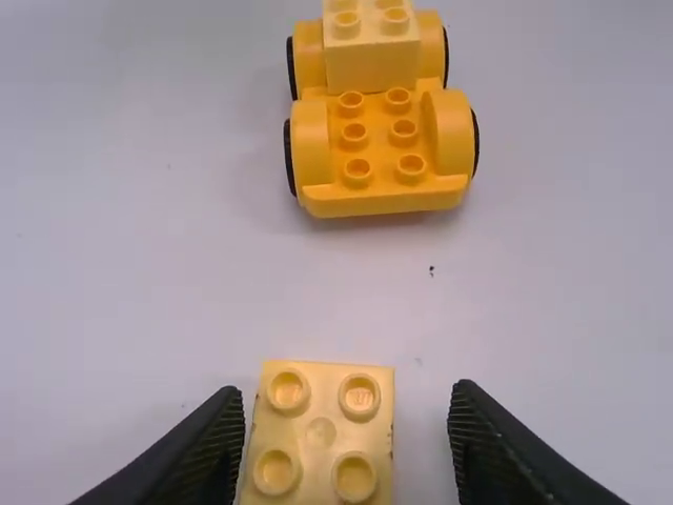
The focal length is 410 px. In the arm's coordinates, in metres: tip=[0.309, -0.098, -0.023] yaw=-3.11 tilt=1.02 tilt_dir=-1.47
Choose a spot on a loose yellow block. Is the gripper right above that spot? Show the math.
Loose yellow block: at (321, 431)
Going straight down, the gripper lands at: (347, 405)
Error right in the picture ~ -0.006 m
Error up in the picture ~ -0.007 m
Picture right, in the arm's axes = (cos(yaw), sin(yaw)) = (cos(-3.11), sin(-3.11)) = (-1.000, -0.032)
Picture up, in the arm's axes = (-sin(yaw), cos(yaw)) = (0.032, -1.000)
Move = error right * picture right + error up * picture up = -0.006 * (-1.000, -0.032) + (-0.007) * (0.032, -1.000) = (0.006, 0.007) m
Target = tip + move = (0.309, -0.098) + (0.006, 0.007) = (0.315, -0.091) m
Distance to move = sqrt(0.006**2 + 0.007**2) = 0.009 m
Lined up (within 0.02 m)? 0.009 < 0.02, so yes
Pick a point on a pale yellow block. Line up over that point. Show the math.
Pale yellow block: at (370, 54)
Going straight down, the gripper lands at: (347, 405)
Error right in the picture ~ 0.009 m
Error up in the picture ~ 0.106 m
Picture right, in the arm's axes = (cos(yaw), sin(yaw)) = (cos(-3.11), sin(-3.11)) = (-1.000, -0.032)
Picture up, in the arm's axes = (-sin(yaw), cos(yaw)) = (0.032, -1.000)
Move = error right * picture right + error up * picture up = 0.009 * (-1.000, -0.032) + 0.106 * (0.032, -1.000) = (-0.006, -0.106) m
Target = tip + move = (0.309, -0.098) + (-0.006, -0.106) = (0.303, -0.204) m
Distance to move = sqrt((-0.006)**2 + (-0.106)**2) = 0.106 m
Already lined up (within 0.02 m)? 0.106 >= 0.02, so no
